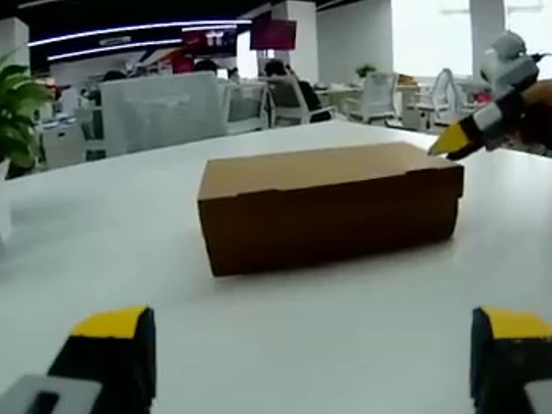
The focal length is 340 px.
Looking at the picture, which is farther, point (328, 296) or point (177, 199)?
point (177, 199)

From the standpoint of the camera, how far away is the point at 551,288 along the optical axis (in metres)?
0.25

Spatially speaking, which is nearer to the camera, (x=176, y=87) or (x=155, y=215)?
(x=155, y=215)

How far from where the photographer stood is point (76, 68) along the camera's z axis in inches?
195.11

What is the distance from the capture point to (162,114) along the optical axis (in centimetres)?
114.9

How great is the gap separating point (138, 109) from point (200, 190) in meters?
0.93

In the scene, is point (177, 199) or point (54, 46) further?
point (54, 46)

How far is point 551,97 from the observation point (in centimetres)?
28.8

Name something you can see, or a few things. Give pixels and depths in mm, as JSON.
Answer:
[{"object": "white table", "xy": [299, 368], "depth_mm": 232}, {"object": "brown cardboard shoe box", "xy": [328, 203], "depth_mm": 346}]

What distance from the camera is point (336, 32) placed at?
5825mm

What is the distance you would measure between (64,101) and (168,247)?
4.72m

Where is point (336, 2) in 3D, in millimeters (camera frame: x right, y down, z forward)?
(1128, -3984, 5559)

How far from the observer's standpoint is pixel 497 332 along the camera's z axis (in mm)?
83

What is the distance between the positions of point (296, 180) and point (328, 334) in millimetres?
167

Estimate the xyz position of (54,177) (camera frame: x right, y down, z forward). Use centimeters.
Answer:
(-62.5, -6.1, 78.6)

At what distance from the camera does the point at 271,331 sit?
0.900 ft

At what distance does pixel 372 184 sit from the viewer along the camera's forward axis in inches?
13.56

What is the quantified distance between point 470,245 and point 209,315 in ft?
1.01
